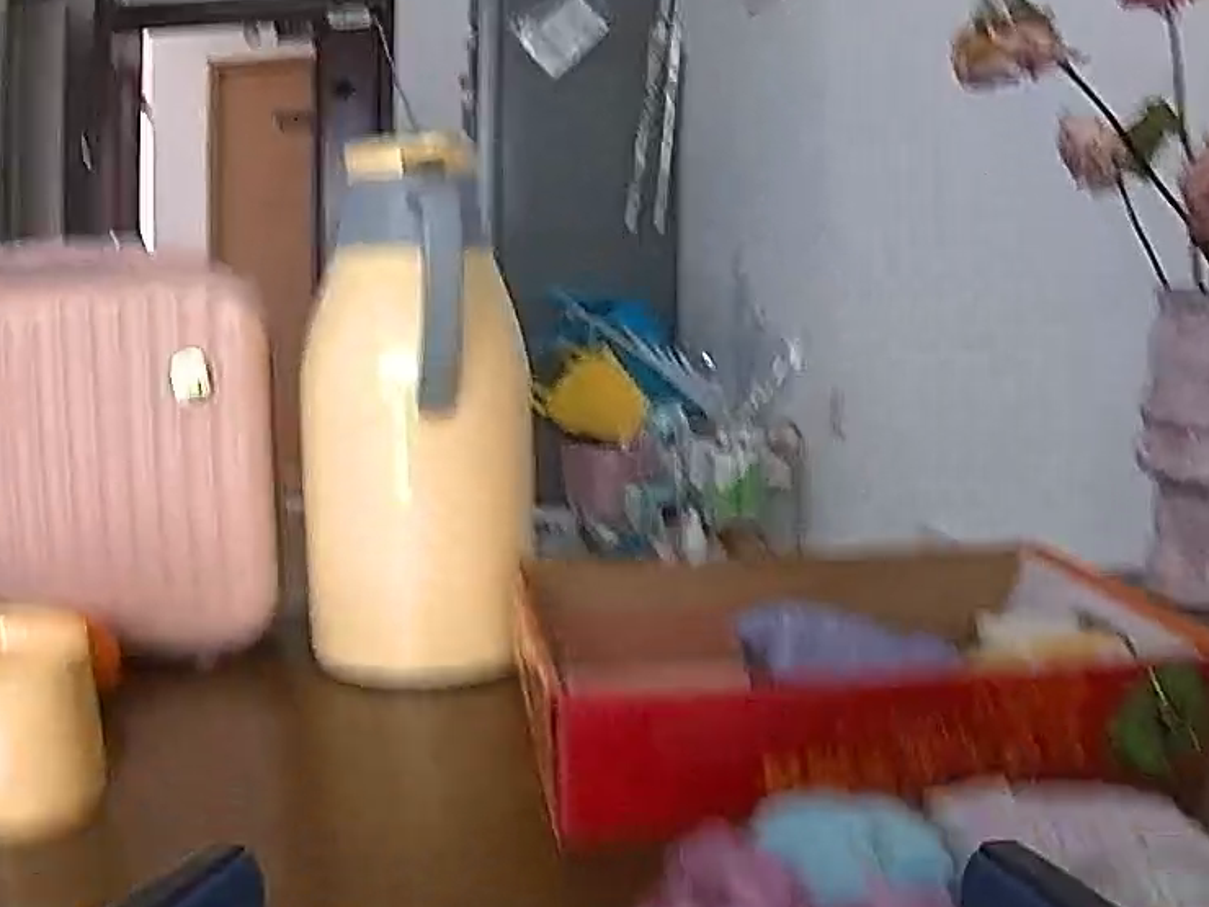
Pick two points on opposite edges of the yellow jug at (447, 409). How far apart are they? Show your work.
Real size ~ 13.4 cm
Endpoints: (301, 413), (530, 407)
Size in pixels = sqrt((530 - 301)**2 + (413 - 407)**2) = 229 px
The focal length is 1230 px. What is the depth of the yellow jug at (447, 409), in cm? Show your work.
Depth = focal length * real size / size in pixels = 1230 * 13.4 / 229 = 72.0 cm
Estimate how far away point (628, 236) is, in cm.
330.7
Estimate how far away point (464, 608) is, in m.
0.70
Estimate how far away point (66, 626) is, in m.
0.54
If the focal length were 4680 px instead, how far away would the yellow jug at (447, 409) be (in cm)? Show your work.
Depth = focal length * real size / size in pixels = 4680 * 13.4 / 229 = 273.9 cm
